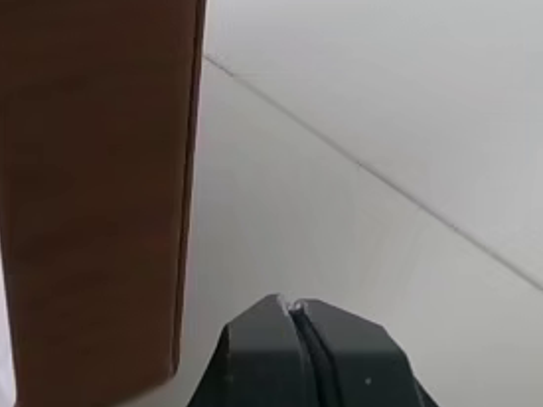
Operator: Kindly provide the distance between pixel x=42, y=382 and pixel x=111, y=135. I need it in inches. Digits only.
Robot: 1.6
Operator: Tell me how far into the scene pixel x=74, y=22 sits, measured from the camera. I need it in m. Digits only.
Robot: 0.084
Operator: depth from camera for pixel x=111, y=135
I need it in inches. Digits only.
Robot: 3.7
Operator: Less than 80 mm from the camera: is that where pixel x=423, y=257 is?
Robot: no
